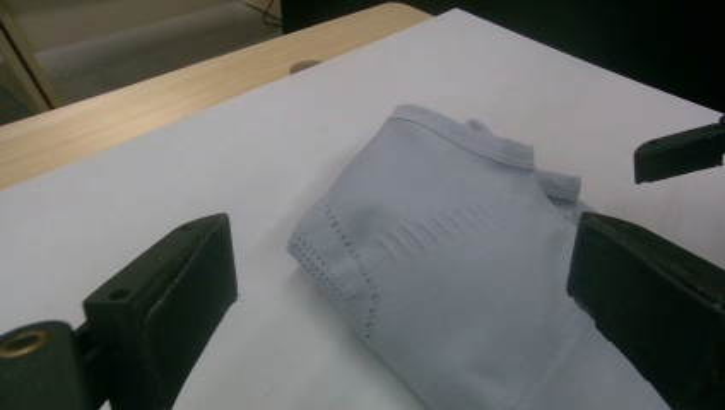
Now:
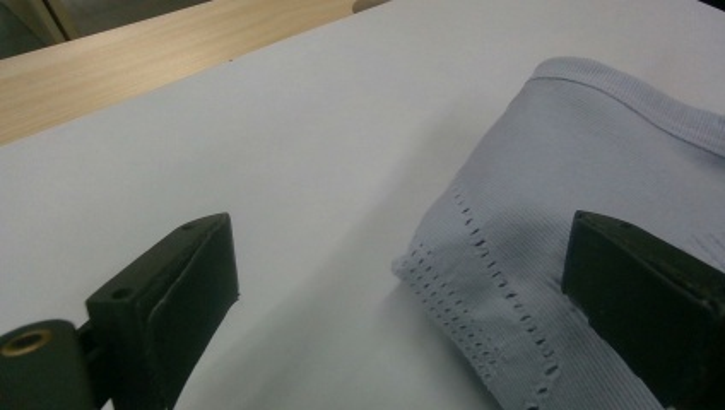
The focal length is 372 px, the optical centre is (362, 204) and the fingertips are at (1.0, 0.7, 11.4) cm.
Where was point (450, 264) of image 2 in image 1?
[317, 239]
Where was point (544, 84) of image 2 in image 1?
[390, 123]
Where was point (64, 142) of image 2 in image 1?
[57, 181]
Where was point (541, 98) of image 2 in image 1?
[387, 132]
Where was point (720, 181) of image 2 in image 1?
[494, 177]
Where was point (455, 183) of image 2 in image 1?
[326, 190]
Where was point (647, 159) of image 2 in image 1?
[445, 166]
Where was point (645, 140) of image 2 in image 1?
[446, 154]
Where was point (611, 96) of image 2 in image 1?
[428, 128]
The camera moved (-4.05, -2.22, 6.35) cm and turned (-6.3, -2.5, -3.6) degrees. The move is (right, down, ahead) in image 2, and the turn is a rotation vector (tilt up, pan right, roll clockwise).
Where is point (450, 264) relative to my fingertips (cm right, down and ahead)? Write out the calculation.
Match in image 1: (317, 239)
Lens distortion: small
Corrected for the turn = (317, 239) rotated by (6.3, 2.5, 3.6) degrees = (333, 196)
Disparity in x = 333 - 450 = -117 px
Pixels from centre = 333 - 362 = -29 px
Depth = (focal length * move right - pixels from centre * move ahead) / disparity = (372 * (-4.05) - (-29) * 6.35) / (-117) = (-1506.6 - (-184.15)) / (-117) = -1322.45 / (-117) = 11.3 cm
Right of the camera = (x - centre x) * depth / focal length = (450 - 362) * 11.3 / 372 = 2.7 cm
Down from the camera = (y - centre y) * depth / focal length = (264 - 204) * 11.3 / 372 = 1.8 cm
Offset = (right, down, depth) - fingertips = (2.7, 1.8, 11.3) - (1.0, 0.7, 11.4) = (1.7, 1.1, -0.1) cm
Between the fingers? maybe
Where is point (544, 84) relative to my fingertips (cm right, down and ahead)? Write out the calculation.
Match in image 1: (390, 123)
Lens distortion: small
Corrected for the turn = (390, 123) rotated by (6.3, 2.5, 3.6) degrees = (414, 81)
Disparity in x = 414 - 544 = -130 px
Pixels from centre = 414 - 362 = 52 px
Depth = (focal length * move right - pixels from centre * move ahead) / disparity = (372 * (-4.05) - 52 * 6.35) / (-130) = (-1506.6 - 330.2) / (-130) = -1836.8 / (-130) = 14.1 cm
Right of the camera = (x - centre x) * depth / focal length = (544 - 362) * 14.1 / 372 = 6.9 cm
Down from the camera = (y - centre y) * depth / focal length = (84 - 204) * 14.1 / 372 = -4.5 cm
Offset = (right, down, depth) - fingertips = (6.9, -4.5, 14.1) - (1.0, 0.7, 11.4) = (5.9, -5.2, 2.7) cm
Between the fingers? no
